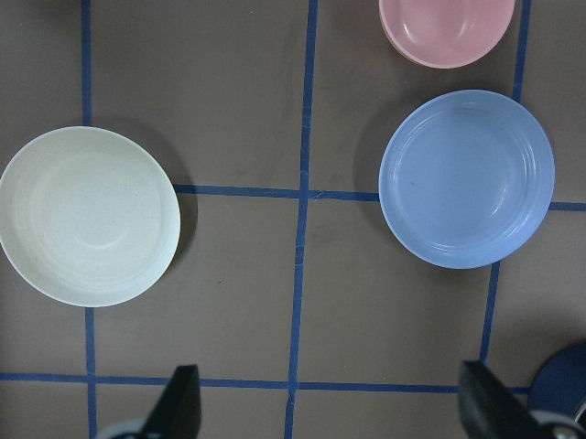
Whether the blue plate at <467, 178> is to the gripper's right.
yes
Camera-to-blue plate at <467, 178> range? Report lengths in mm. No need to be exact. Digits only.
495
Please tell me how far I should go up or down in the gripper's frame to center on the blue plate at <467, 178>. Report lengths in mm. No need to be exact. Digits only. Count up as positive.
68
